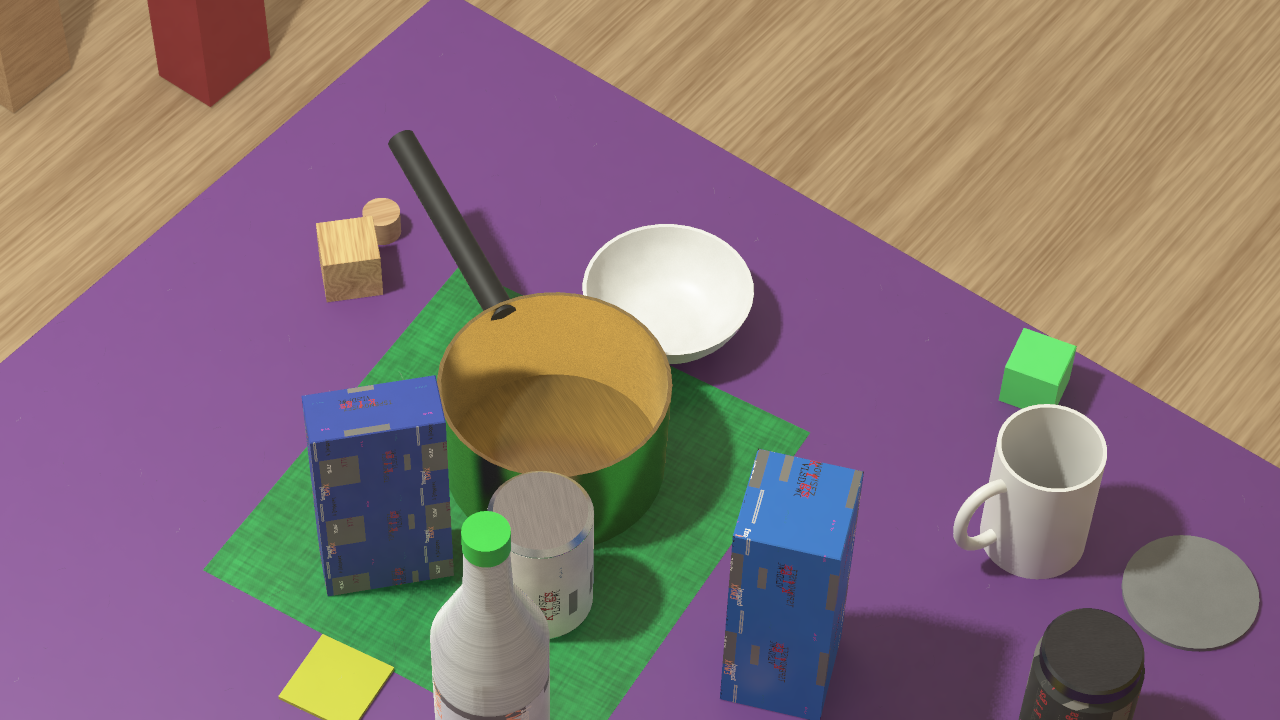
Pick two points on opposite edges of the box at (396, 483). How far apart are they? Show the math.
Real size ≈ 9.4 cm
Edge pixels: (313, 493), (448, 477)
Size in the image = √((448 - 313)² + (493 - 477)²) = 136 px
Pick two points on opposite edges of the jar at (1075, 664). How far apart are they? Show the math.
Real size ≈ 7.4 cm
Edge pixels: (1031, 664), (1143, 664)
Size in the image = 1143 - 1031 = 112 px
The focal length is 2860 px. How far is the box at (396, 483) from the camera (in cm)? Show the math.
Distance from the camera = focal length × real size / size in the image = 2860 × 9.4 / 136 = 197.7 cm
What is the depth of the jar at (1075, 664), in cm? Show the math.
Distance from the camera = focal length × real size / size in the image = 2860 × 7.4 / 112 = 189.0 cm
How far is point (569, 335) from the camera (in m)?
2.15
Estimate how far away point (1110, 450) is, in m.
2.16
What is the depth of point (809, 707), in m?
1.99
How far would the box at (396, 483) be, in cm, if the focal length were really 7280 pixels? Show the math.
Distance from the camera = focal length × real size / size in the image = 7280 × 9.4 / 136 = 503.2 cm
